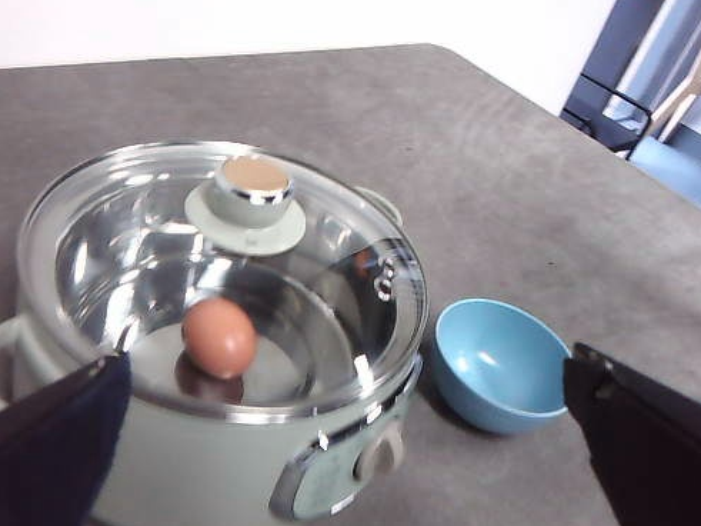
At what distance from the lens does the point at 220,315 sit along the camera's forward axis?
422mm

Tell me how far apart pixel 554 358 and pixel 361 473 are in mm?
228

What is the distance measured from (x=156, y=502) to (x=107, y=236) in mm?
168

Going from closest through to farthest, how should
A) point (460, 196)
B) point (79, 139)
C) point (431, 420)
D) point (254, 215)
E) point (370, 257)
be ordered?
point (254, 215)
point (370, 257)
point (431, 420)
point (79, 139)
point (460, 196)

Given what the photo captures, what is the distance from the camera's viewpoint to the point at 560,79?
5.323ft

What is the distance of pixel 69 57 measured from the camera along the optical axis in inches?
31.43

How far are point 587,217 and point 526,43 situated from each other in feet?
2.39

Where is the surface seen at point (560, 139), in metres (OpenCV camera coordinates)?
(0.325, -0.192, 0.998)

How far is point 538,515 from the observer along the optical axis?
1.556ft

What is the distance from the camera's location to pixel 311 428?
1.080ft

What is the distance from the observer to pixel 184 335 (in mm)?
429

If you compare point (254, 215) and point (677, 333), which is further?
point (677, 333)

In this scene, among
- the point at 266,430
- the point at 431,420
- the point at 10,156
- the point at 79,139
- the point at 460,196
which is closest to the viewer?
the point at 266,430

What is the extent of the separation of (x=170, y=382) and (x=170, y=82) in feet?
1.63

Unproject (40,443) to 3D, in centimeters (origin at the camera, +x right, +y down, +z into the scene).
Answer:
(-4.7, 2.7, 9.9)

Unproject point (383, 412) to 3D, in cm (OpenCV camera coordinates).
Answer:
(1.8, 8.2, 35.9)

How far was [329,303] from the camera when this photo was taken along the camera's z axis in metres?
0.49

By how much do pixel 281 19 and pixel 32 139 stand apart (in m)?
0.44

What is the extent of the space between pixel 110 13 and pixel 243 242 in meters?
0.58

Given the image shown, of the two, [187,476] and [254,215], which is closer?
[187,476]

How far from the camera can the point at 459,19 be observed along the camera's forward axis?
1.22 meters

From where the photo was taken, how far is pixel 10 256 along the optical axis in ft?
1.76

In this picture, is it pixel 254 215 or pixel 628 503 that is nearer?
pixel 628 503
